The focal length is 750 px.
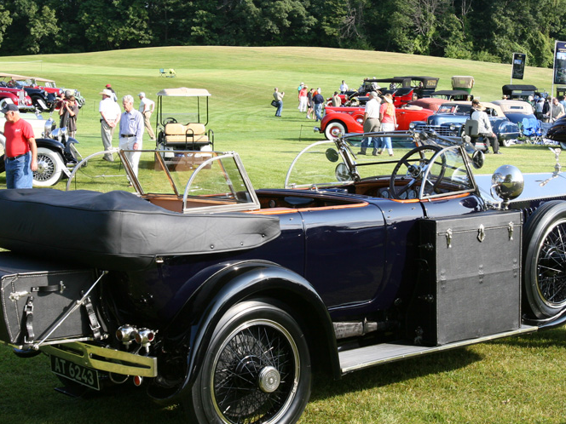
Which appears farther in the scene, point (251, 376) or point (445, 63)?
point (445, 63)

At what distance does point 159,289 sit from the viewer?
12.8ft

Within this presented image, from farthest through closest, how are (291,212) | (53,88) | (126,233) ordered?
(53,88)
(291,212)
(126,233)

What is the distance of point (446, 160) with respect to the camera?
17.1ft

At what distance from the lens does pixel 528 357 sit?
5.59 meters

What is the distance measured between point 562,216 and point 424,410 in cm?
184

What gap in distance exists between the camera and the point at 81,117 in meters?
33.4

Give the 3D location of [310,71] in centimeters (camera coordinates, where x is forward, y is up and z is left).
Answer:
(6412, 1212, -240)

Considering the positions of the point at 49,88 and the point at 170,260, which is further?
the point at 49,88

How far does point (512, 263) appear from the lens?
16.3ft

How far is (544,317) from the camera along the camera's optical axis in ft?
17.4

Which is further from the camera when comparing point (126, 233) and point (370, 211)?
point (370, 211)

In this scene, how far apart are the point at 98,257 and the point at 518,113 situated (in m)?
27.2

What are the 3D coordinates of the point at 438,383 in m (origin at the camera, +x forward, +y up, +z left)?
(5.03, -1.16, -1.05)

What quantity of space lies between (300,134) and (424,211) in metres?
23.2

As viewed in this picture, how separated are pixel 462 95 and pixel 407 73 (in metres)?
32.3

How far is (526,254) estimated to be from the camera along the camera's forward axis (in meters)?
5.15

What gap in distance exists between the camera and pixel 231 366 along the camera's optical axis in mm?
3990

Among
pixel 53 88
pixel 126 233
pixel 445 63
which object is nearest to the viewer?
pixel 126 233

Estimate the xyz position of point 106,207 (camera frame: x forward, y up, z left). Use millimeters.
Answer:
(3722, 24, 875)

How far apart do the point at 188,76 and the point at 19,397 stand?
50755 mm

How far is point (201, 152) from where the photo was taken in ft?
14.5

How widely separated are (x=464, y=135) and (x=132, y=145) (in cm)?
941
